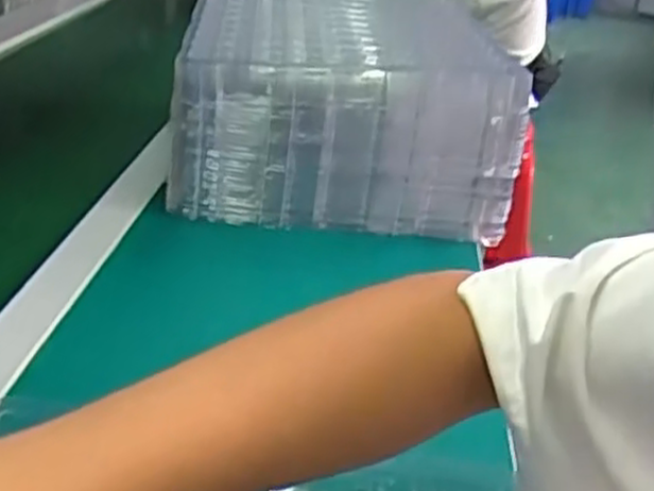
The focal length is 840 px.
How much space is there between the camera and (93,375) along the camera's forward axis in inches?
30.15

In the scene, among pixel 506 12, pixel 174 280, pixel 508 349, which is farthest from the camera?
pixel 506 12

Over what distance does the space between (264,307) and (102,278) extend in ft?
0.480

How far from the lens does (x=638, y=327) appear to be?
282 millimetres

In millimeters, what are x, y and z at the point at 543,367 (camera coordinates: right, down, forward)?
(76, 43, 298)

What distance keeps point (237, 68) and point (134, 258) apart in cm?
19.3

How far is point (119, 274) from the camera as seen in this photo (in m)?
0.744

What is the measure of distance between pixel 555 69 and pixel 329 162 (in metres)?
1.530

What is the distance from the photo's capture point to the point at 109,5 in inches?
52.29

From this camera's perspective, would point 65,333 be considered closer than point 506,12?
Yes

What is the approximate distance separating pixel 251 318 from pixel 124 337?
0.376 ft

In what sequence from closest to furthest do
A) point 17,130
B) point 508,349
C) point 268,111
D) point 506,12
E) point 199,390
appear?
point 199,390
point 508,349
point 268,111
point 17,130
point 506,12

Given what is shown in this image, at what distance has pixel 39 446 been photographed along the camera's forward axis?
24.6cm

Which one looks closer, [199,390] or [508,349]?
[199,390]

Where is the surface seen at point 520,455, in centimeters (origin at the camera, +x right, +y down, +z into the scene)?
(7.2, 7.8, 31.4)

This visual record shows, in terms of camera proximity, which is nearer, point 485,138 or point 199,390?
point 199,390

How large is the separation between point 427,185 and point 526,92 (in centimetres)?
11.5

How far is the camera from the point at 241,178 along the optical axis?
714mm

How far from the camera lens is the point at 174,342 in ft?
2.553

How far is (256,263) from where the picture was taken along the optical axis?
0.754 m

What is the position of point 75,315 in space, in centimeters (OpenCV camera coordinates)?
(-22.2, 6.1, 75.2)

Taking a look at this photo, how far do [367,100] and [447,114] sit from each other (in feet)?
0.230

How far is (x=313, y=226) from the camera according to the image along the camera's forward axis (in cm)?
73.8
